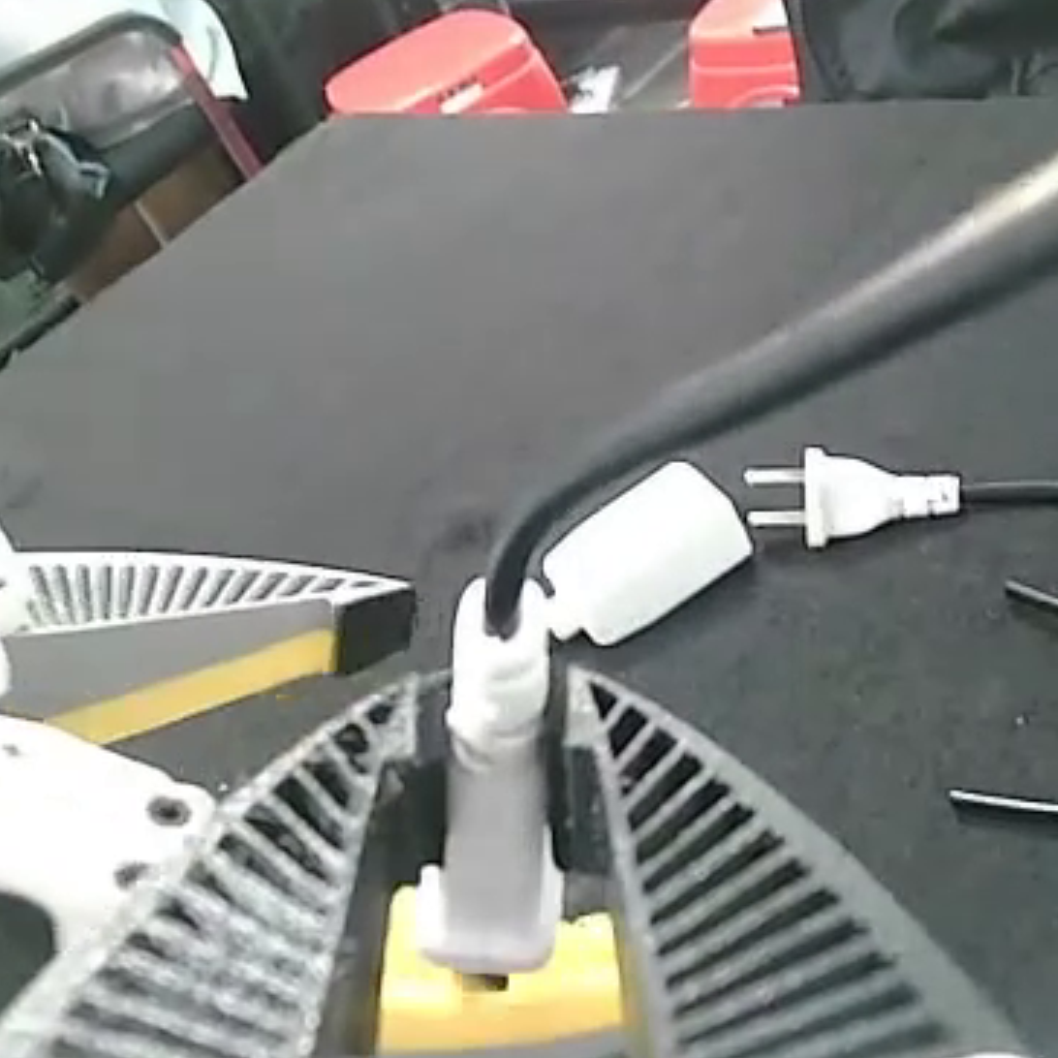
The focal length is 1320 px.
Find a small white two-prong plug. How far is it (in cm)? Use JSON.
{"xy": [850, 495], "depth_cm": 34.2}
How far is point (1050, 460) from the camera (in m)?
0.343
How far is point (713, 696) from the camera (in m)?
0.324
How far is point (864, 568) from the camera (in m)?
0.338
